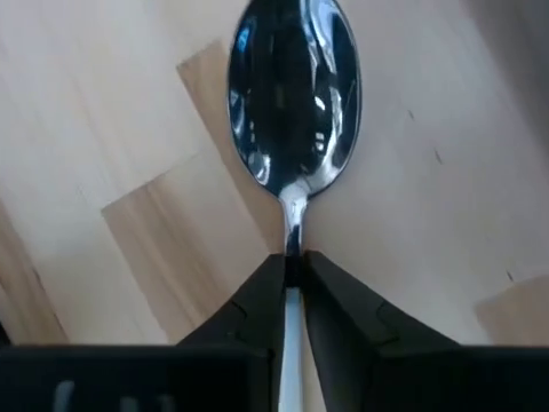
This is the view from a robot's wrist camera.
From the spot at pixel x=484, y=282 to the counter at pixel x=64, y=172 it is 4.9 inches.
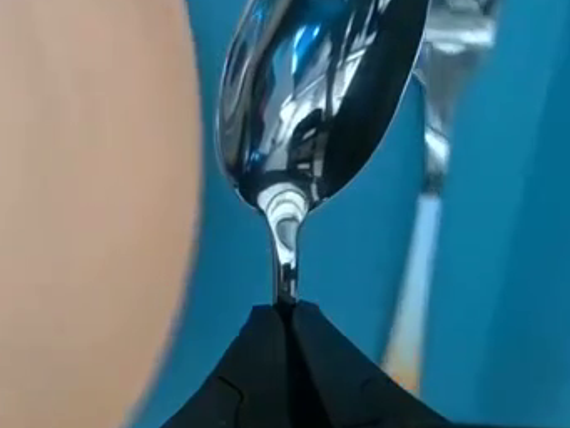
From the spot at pixel x=32, y=263 to the fork at pixel x=438, y=121 it is 4.8 inches.
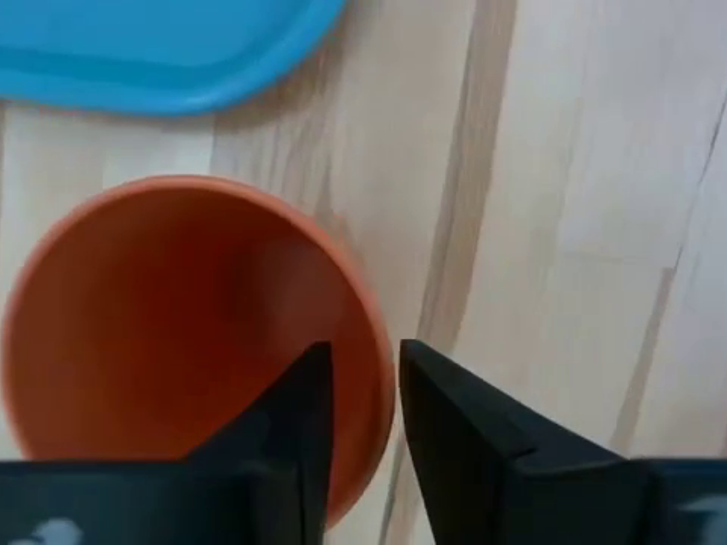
From the orange cup at pixel x=179, y=333 to the spot at pixel x=53, y=64 it is 4.6 inches.
